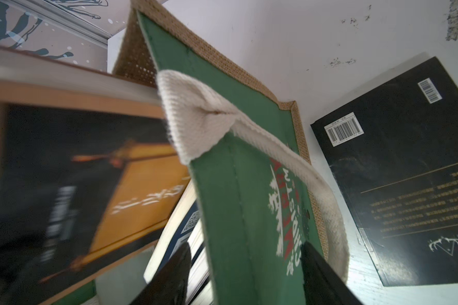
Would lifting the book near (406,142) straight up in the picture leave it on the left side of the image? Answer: no
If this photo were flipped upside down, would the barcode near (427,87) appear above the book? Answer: no
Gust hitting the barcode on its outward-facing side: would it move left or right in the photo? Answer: left
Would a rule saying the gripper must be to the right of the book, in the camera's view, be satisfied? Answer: no
